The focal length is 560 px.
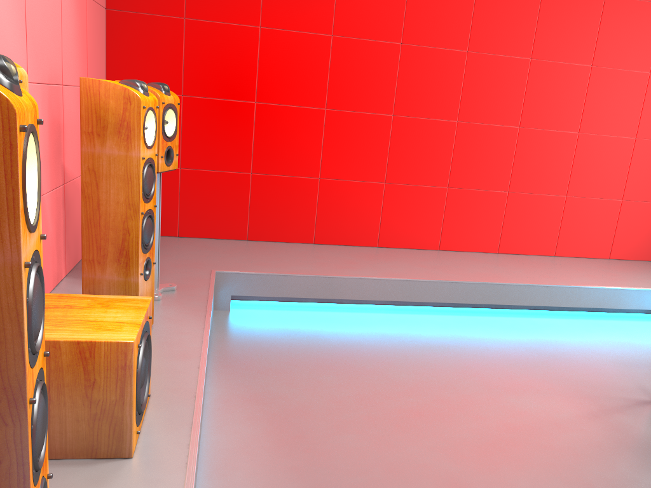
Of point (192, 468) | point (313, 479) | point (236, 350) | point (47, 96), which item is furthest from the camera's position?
point (236, 350)

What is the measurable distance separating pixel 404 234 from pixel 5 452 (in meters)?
3.71

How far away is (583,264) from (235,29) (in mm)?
3152

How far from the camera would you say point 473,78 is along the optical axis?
4.15 meters

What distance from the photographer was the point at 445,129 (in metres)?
4.21

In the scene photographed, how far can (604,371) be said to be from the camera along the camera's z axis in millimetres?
3099

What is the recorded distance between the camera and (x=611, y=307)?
3888 millimetres

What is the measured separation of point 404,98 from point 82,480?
3336 mm

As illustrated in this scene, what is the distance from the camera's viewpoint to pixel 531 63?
4.19 metres

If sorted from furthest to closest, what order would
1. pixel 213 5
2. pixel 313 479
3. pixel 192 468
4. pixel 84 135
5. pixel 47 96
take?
pixel 213 5
pixel 47 96
pixel 84 135
pixel 313 479
pixel 192 468

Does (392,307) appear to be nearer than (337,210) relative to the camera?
Yes

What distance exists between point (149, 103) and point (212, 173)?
185cm

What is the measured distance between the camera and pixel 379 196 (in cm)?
426

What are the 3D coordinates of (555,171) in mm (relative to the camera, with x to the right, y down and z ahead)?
(1808, -568, 4436)

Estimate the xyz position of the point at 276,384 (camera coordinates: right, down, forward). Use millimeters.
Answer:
(-225, 653, 2613)

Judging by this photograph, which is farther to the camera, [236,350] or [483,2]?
[483,2]

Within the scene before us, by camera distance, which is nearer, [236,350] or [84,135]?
[84,135]

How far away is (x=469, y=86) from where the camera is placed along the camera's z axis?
4.16 m

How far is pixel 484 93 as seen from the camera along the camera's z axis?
13.7 ft

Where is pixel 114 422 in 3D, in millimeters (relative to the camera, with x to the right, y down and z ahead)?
(-587, 495, 1566)

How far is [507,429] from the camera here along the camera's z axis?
2.42 metres

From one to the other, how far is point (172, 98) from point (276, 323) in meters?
1.40

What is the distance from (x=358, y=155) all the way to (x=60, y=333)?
294 centimetres
